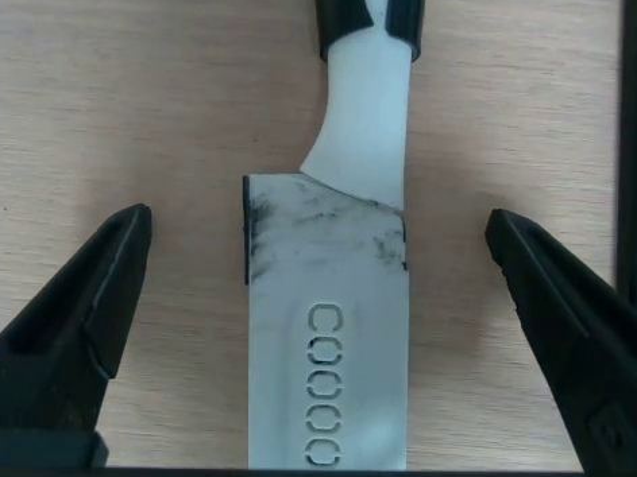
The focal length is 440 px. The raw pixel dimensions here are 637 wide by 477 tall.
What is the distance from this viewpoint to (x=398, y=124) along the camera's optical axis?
4.66 inches

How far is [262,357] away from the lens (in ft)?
0.35

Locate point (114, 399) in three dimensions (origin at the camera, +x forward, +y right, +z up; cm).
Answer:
(11.5, -5.5, -4.3)

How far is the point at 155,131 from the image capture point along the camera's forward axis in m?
0.12

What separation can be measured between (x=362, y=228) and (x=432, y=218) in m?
0.02

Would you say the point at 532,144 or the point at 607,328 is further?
the point at 532,144

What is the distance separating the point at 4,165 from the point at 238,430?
0.10 m

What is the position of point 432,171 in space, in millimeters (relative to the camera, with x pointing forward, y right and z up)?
(127, 32, 19)

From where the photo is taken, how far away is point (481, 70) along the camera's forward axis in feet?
0.43

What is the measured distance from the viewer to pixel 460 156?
12.8cm

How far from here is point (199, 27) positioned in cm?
12.7

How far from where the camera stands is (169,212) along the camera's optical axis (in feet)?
0.40

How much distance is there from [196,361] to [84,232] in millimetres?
48

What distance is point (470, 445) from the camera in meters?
0.12

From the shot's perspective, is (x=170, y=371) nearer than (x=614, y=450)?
No

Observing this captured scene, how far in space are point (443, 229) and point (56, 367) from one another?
0.322 feet

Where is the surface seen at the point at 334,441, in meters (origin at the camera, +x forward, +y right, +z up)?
(0.106, 0.004, -0.049)

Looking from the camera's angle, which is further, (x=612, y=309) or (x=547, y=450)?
(x=547, y=450)

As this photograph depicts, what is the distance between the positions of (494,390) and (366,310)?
43 mm

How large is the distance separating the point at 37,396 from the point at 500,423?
0.360 feet

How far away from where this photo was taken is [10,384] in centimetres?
6.3
